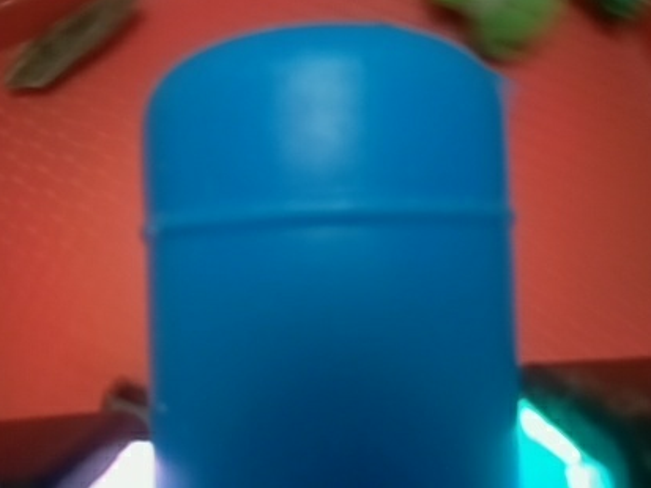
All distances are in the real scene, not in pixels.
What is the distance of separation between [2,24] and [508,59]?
21.1cm

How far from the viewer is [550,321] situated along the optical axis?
0.20 m

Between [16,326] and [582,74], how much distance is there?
0.26m

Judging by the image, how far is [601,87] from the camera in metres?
0.22

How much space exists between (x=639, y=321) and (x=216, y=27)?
214mm

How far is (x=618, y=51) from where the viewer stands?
22.4 centimetres

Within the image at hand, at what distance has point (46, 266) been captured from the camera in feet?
0.67

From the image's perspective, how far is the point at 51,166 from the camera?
8.26 inches

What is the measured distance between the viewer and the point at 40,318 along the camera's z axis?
199mm

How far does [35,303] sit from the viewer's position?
20.0cm

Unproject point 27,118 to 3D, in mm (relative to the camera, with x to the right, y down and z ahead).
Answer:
(-123, -52, 213)

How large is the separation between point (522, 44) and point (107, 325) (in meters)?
0.20

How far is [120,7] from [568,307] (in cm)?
21.9

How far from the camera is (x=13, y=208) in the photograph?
0.677 ft

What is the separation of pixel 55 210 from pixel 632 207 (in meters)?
0.24

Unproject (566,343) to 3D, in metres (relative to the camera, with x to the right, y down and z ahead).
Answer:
(0.096, 0.040, 0.203)

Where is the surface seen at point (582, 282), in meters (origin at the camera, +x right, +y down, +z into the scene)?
(0.104, 0.015, 0.207)

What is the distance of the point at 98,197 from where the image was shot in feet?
0.68
